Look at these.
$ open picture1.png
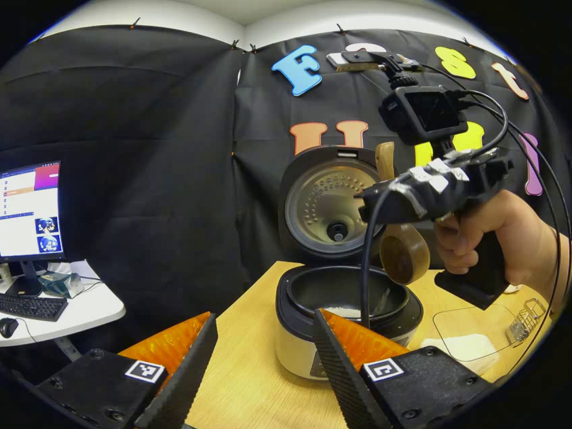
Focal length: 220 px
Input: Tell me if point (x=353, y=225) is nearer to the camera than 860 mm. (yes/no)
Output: yes
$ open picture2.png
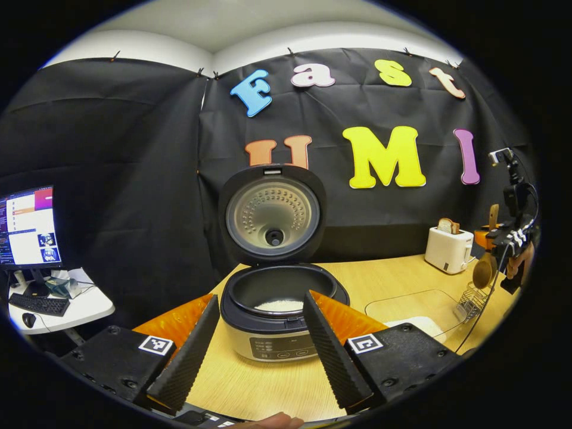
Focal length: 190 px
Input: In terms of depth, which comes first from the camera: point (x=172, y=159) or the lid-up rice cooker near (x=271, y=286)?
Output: Depth-wise, of point (x=172, y=159) and the lid-up rice cooker near (x=271, y=286), the nearer is the lid-up rice cooker near (x=271, y=286).
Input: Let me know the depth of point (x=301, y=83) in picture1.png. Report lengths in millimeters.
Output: The range from the camera to point (x=301, y=83) in picture1.png is 797 mm.
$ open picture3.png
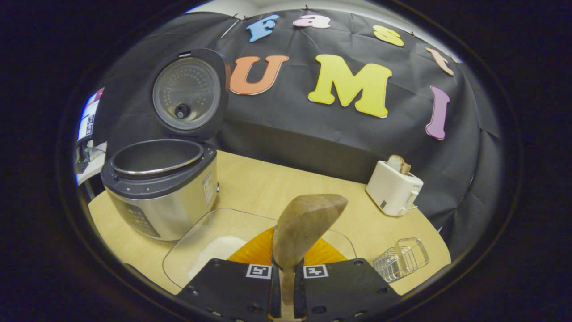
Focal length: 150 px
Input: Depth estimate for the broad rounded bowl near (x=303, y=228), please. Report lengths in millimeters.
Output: The broad rounded bowl near (x=303, y=228) lies at roughly 76 mm from the camera.
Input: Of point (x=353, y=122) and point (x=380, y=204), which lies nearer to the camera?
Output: Looking at point (x=353, y=122) and point (x=380, y=204), what sits nearer the lens is point (x=380, y=204).
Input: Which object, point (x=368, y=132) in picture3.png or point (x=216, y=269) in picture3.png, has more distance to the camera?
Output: Out of point (x=368, y=132) in picture3.png and point (x=216, y=269) in picture3.png, the one further from the camera is point (x=368, y=132) in picture3.png.
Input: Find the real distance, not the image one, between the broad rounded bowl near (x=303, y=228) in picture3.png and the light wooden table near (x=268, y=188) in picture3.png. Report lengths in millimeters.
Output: From the broad rounded bowl near (x=303, y=228) in picture3.png to the light wooden table near (x=268, y=188) in picture3.png it is 399 mm.
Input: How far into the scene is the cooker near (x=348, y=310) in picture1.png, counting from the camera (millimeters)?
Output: The camera depth at the cooker near (x=348, y=310) in picture1.png is 365 mm.
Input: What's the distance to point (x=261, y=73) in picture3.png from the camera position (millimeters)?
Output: From where the picture was taken, point (x=261, y=73) in picture3.png is about 594 mm away.
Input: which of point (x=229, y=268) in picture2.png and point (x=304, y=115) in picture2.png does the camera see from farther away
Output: Of the pair point (x=229, y=268) in picture2.png and point (x=304, y=115) in picture2.png, the one farther out is point (x=229, y=268) in picture2.png.
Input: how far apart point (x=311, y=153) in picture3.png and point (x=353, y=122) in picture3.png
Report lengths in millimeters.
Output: The vector from point (x=311, y=153) in picture3.png to point (x=353, y=122) in picture3.png has a length of 247 mm.
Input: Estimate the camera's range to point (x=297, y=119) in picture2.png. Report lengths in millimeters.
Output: Looking through the camera, point (x=297, y=119) in picture2.png is about 755 mm away.
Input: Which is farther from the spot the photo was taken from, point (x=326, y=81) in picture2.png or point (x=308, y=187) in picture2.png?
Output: Given point (x=326, y=81) in picture2.png and point (x=308, y=187) in picture2.png, the farther one from the lens is point (x=326, y=81) in picture2.png.
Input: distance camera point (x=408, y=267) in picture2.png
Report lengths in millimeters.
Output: In camera coordinates, point (x=408, y=267) in picture2.png has a depth of 589 mm.
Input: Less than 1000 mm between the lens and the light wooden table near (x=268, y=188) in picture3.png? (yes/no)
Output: yes
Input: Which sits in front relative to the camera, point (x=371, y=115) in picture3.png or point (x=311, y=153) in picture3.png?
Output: From the camera's viewpoint, the closer of point (x=371, y=115) in picture3.png and point (x=311, y=153) in picture3.png is point (x=371, y=115) in picture3.png.
